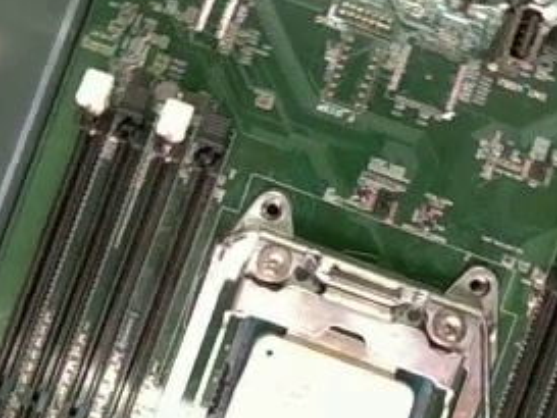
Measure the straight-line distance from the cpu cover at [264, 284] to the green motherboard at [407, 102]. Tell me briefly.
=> Estimated: 5.9 centimeters.
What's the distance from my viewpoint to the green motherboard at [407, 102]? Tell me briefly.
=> It's roughly 20.8 centimeters from the lens.
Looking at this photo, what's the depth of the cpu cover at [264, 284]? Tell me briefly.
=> Estimated at 20.2 centimeters.
